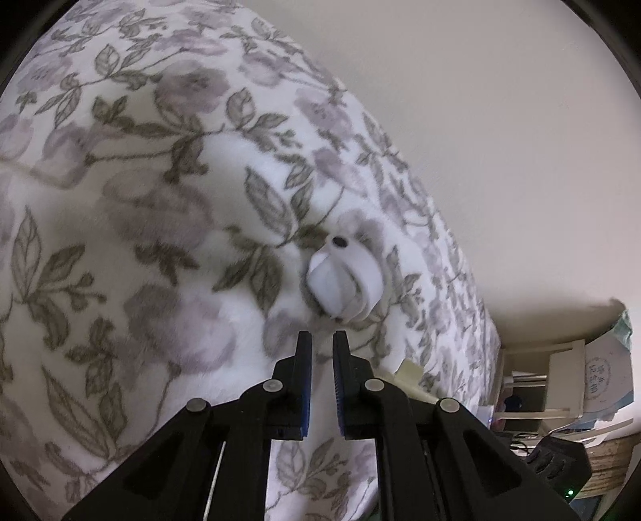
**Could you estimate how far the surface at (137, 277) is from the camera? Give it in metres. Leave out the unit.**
0.106

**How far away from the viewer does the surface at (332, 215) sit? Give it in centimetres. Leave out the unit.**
19.5

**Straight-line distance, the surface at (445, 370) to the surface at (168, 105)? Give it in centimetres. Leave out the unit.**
41.6

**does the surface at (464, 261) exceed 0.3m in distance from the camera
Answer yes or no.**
Yes

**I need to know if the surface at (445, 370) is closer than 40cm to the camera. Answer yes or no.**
Yes

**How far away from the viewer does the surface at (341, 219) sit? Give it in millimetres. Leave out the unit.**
200

